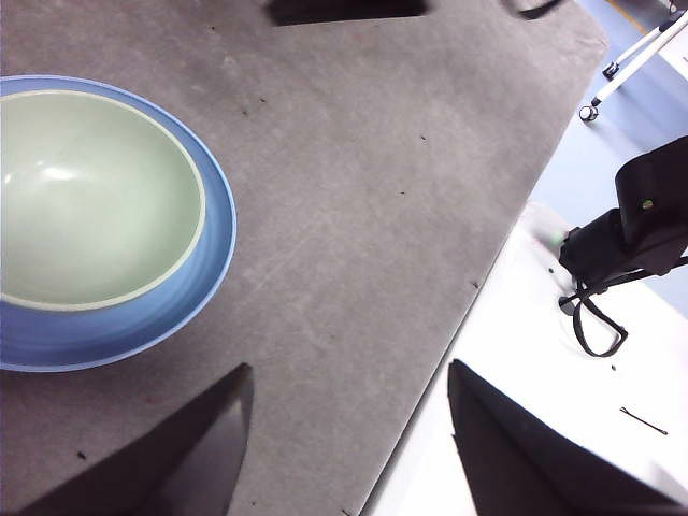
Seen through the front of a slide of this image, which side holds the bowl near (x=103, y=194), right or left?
Left.
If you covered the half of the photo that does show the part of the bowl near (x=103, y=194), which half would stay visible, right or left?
Right.
